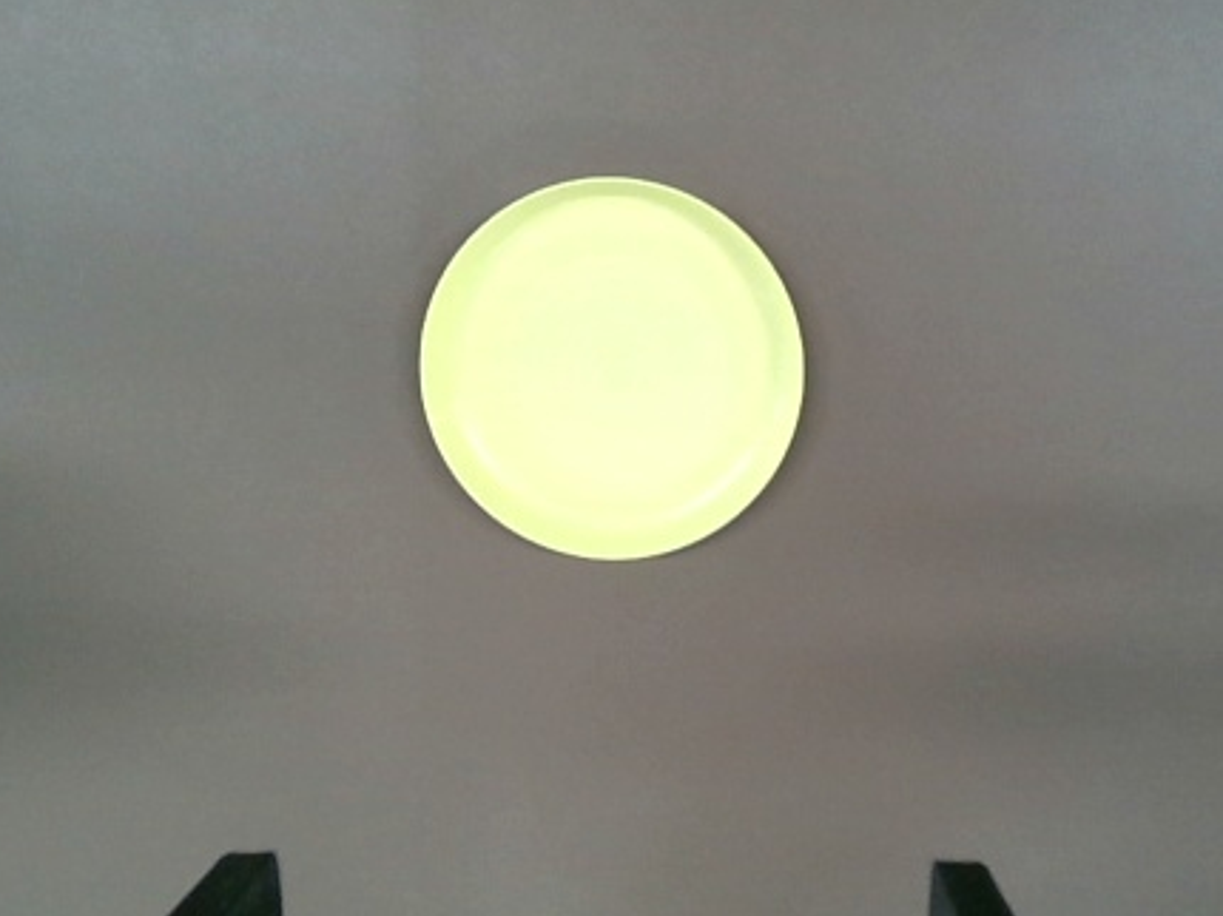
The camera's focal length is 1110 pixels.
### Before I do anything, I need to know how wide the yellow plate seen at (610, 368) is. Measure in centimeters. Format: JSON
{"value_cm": 18.6}

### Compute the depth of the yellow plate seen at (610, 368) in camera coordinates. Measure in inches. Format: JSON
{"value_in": 21.5}

